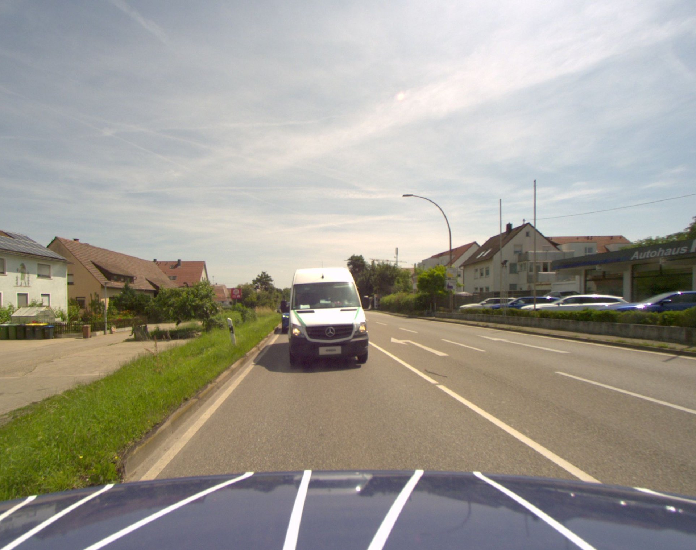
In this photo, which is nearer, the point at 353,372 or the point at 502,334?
the point at 353,372

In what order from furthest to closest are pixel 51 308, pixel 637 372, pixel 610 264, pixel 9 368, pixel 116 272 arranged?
pixel 116 272 > pixel 51 308 > pixel 610 264 > pixel 9 368 > pixel 637 372

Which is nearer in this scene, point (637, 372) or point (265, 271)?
point (637, 372)

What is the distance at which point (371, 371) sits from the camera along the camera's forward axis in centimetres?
768

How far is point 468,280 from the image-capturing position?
188ft

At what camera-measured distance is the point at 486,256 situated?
166ft

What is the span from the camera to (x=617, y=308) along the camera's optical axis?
1489 cm

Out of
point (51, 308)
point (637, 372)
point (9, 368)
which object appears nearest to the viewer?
point (637, 372)

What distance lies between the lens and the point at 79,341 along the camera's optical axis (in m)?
19.9

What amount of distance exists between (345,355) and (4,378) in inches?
444

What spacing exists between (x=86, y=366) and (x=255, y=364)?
24.4 feet

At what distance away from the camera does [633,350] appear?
10019 millimetres

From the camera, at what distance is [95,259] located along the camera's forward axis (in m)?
39.5

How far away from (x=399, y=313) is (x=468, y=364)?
101ft

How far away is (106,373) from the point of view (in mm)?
9641

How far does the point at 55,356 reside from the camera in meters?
13.7

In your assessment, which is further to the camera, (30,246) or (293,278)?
(30,246)

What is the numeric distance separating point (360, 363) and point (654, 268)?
85.0ft

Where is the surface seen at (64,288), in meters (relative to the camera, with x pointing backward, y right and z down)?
(-30.01, -28.75, 1.24)

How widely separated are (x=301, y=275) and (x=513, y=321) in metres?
13.2

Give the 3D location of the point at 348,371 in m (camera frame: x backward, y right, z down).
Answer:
(-7.77, -0.04, 2.32)

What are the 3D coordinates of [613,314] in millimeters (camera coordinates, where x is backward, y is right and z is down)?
(-14746, 10563, 1684)

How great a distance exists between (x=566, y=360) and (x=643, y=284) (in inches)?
1110
